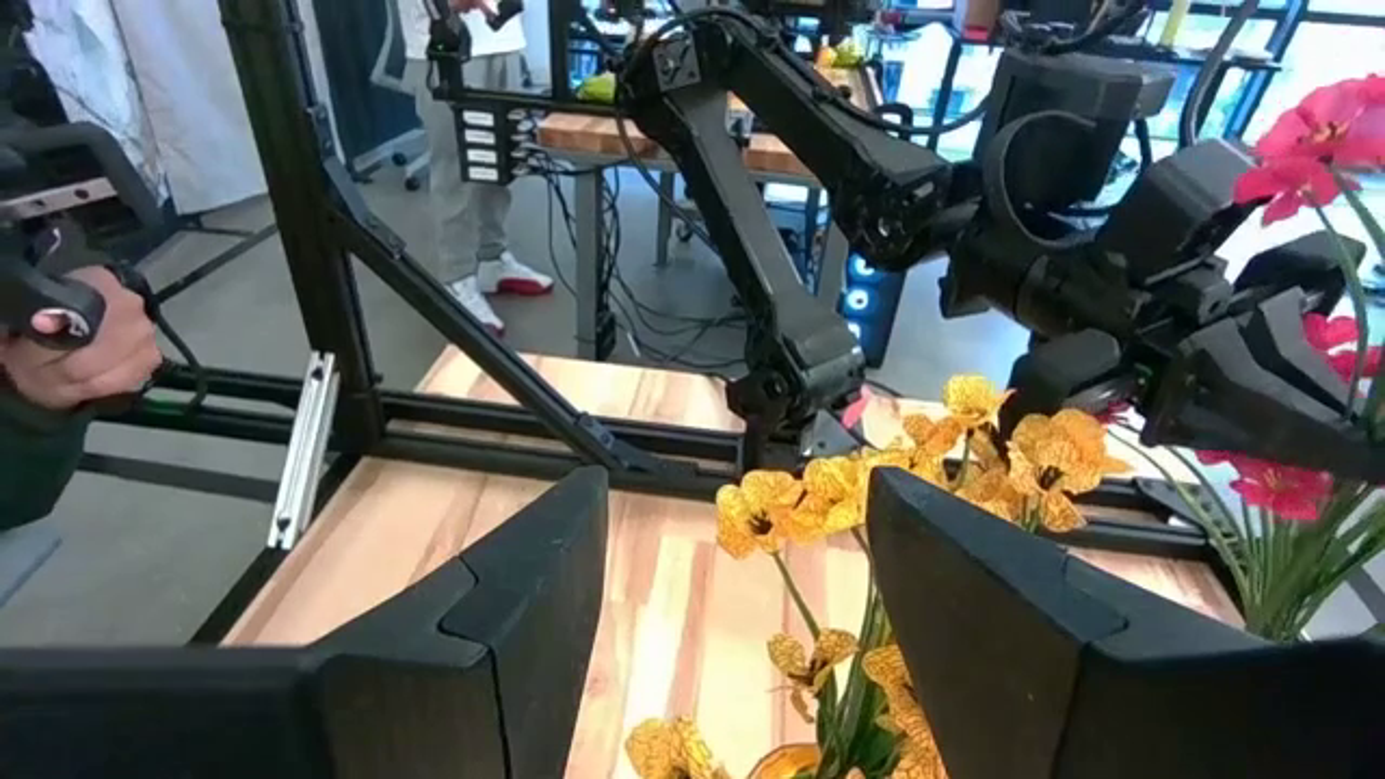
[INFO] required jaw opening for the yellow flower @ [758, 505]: 23 mm
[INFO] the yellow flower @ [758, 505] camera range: 217 mm
